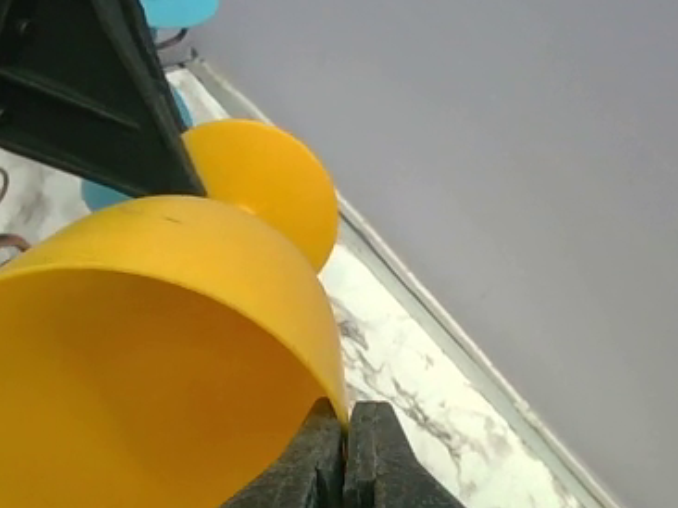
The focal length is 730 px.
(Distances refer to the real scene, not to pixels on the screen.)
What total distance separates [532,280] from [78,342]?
57.8 cm

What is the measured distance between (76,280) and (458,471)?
0.576 metres

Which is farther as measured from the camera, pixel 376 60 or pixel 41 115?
pixel 376 60

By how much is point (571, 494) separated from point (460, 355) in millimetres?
182

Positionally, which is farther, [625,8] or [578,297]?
[578,297]

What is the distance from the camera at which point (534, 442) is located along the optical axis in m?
0.727

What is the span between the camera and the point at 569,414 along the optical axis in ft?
2.367

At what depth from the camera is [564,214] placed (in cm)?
64.2

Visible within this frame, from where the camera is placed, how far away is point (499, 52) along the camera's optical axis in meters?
0.637

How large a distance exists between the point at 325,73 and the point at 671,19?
1.298 ft

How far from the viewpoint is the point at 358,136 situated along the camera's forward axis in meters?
0.817

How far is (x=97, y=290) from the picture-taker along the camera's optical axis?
17.4 cm

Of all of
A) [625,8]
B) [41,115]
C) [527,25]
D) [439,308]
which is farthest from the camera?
[439,308]

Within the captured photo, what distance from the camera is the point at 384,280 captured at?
0.812 meters

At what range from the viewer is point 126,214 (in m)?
0.162

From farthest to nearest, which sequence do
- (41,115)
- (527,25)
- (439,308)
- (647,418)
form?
(439,308) > (647,418) > (527,25) > (41,115)

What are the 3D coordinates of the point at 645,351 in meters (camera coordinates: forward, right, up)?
(0.624, 0.272, -0.086)

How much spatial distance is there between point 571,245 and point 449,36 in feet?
0.717

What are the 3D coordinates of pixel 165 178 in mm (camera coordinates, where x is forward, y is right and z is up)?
(274, -63, 27)

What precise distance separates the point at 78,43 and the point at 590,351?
0.552m

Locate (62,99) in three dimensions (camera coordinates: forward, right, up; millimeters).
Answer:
(259, -93, 52)

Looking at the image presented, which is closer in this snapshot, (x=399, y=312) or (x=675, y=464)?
(x=675, y=464)

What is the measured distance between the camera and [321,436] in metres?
0.118
